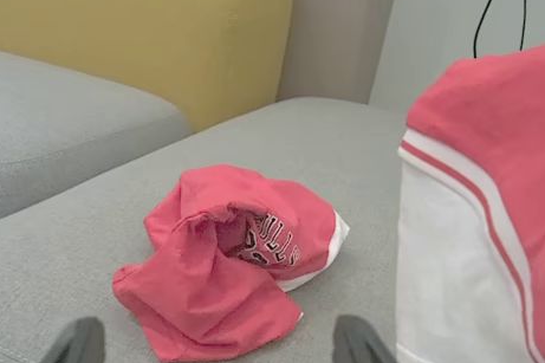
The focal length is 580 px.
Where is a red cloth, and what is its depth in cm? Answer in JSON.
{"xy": [245, 233], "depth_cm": 43.5}
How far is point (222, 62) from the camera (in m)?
1.16
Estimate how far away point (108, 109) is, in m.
1.00
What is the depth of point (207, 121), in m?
1.20
